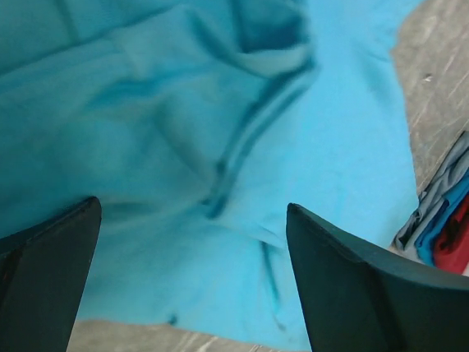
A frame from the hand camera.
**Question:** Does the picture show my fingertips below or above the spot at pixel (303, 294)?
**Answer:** Above.

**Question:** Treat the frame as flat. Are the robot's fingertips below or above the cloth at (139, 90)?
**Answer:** Below.

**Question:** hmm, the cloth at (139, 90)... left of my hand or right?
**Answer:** Left.

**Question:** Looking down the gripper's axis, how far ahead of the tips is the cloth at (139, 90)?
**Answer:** 4.1 cm.

